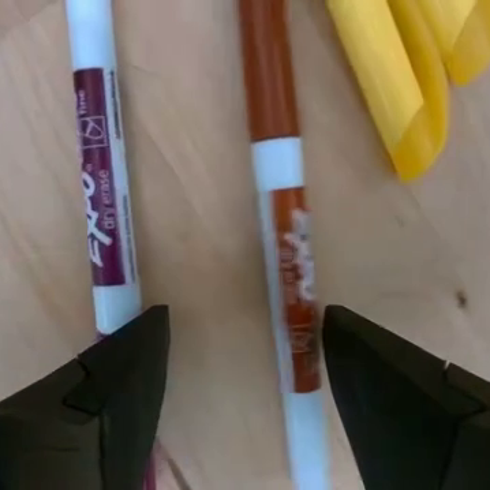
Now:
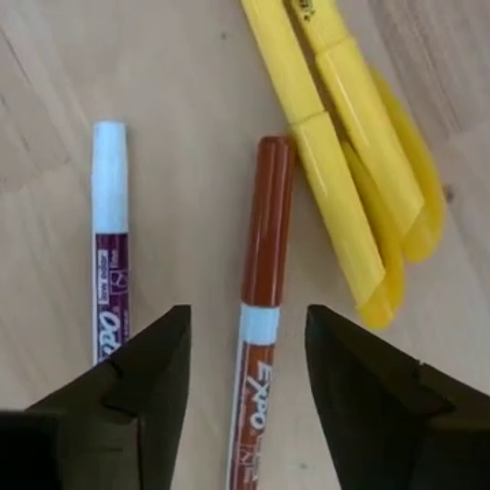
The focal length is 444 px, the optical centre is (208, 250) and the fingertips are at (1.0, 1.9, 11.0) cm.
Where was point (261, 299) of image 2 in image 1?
[272, 129]
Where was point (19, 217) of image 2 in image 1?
[5, 75]
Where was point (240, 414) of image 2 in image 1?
[284, 285]
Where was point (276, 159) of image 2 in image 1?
out of view
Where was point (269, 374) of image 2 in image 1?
[307, 225]
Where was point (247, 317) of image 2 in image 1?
[262, 160]
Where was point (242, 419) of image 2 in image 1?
[287, 293]
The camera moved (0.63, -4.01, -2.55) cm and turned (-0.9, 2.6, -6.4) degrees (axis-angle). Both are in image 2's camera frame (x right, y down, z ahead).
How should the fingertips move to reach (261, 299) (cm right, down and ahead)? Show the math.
In image 1: (272, 129)
Lens distortion: small
Without the rotation = (272, 129) rotated by (0.9, -2.6, 6.4) degrees = (265, 129)
Disparity in y = 129 - 299 = -170 px
Pixels from centre = 129 - 250 = -121 px
Depth = (focal length * move down - pixels from centre * move ahead) / disparity = (444 * (-4.01) - (-121) * (-2.55)) / (-170) = (-1780.44 - 308.55) / (-170) = -2088.99 / (-170) = 12.3 cm
Right of the camera = (x - centre x) * depth / focal length = (261 - 208) * 12.3 / 444 = 1.5 cm
Down from the camera = (y - centre y) * depth / focal length = (299 - 250) * 12.3 / 444 = 1.4 cm
Offset = (right, down, depth) - fingertips = (1.5, 1.4, 12.3) - (1.0, 1.9, 11.0) = (0.5, -0.5, 1.3) cm
Is that point where the fingertips would close? maybe
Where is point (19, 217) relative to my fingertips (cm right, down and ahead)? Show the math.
In image 1: (5, 75)
Lens distortion: small
Without the rotation = (5, 75) rotated by (0.9, -2.6, 6.4) degrees = (1, 40)
Disparity in y = 40 - 217 = -177 px
Pixels from centre = 40 - 250 = -210 px
Depth = (focal length * move down - pixels from centre * move ahead) / disparity = (444 * (-4.01) - (-210) * (-2.55)) / (-177) = (-1780.44 - 535.5) / (-177) = -2315.94 / (-177) = 13.1 cm
Right of the camera = (x - centre x) * depth / focal length = (19 - 208) * 13.1 / 444 = -5.6 cm
Down from the camera = (y - centre y) * depth / focal length = (217 - 250) * 13.1 / 444 = -1.0 cm
Offset = (right, down, depth) - fingertips = (-5.6, -1.0, 13.1) - (1.0, 1.9, 11.0) = (-6.6, -2.9, 2.1) cm
Is that point where the fingertips would close? no
